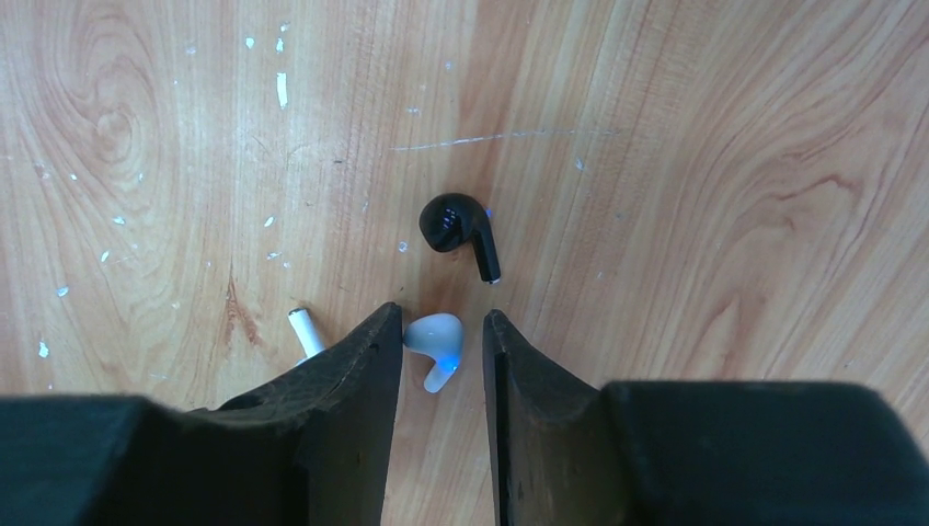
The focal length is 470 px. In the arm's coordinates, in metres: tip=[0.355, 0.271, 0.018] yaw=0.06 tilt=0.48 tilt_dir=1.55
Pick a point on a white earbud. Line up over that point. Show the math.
White earbud: at (434, 339)
Where the gripper would land: (441, 317)
Error right in the picture ≈ -0.002 m
Error up in the picture ≈ -0.006 m
Picture right, in the arm's axes = (cos(yaw), sin(yaw)) = (cos(0.06), sin(0.06)) = (0.998, 0.060)
Picture up, in the arm's axes = (-sin(yaw), cos(yaw)) = (-0.060, 0.998)
Move = error right × picture right + error up × picture up = -0.002 × (0.998, 0.060) + (-0.006) × (-0.060, 0.998) = (-0.002, -0.006) m
Target = tip + move = (0.355, 0.271) + (-0.002, -0.006) = (0.353, 0.265) m
Distance to move = √((-0.002)² + (-0.006)²) = 0.006 m
Lined up before moving (within 0.02 m)? 0.006 < 0.02, so yes
